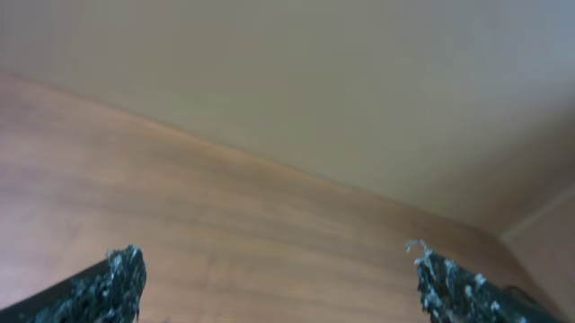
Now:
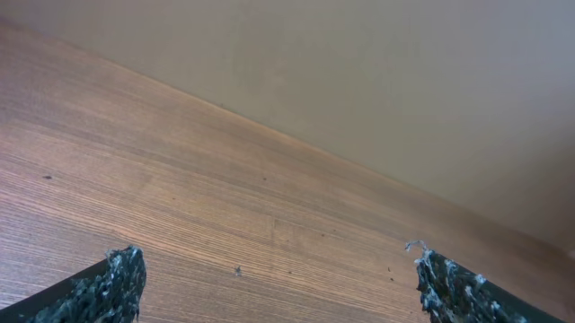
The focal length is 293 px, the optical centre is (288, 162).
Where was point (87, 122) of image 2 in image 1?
[5, 173]
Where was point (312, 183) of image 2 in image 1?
[254, 203]
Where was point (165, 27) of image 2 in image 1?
[91, 46]
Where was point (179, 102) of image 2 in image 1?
[115, 126]
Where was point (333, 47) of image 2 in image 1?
[273, 62]
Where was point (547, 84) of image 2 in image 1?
[481, 93]
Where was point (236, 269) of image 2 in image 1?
[164, 321]
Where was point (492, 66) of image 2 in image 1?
[431, 78]
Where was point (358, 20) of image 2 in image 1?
[296, 36]
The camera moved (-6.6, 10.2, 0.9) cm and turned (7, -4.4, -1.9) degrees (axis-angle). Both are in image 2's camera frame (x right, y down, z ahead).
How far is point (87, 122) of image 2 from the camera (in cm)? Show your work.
Match in image 1: (5, 173)
Lens distortion: small
Without the rotation = (5, 173) rotated by (-7, 4.4, 1.9) degrees = (42, 199)
Shift in y = 199 − 122 = 77 px
Pixels from centre = 199 − 162 = 37 px
Depth = (focal length × move down − pixels from centre × move ahead) / shift = (293 × 10.2 − 37 × 0.9) / 77 = (2988.6 − 33.3) / 77 = 2955.3 / 77 = 38.4 cm
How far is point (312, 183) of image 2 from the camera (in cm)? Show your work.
Match in image 1: (254, 203)
Lens distortion: small
Without the rotation = (254, 203) rotated by (-7, 4.4, 1.9) degrees = (274, 239)
Shift in y = 239 − 183 = 56 px
Pixels from centre = 239 − 162 = 77 px
Depth = (focal length × move down − pixels from centre × move ahead) / shift = (293 × 10.2 − 77 × 0.9) / 56 = (2988.6 − 69.3) / 56 = 2919.3 / 56 = 52.1 cm
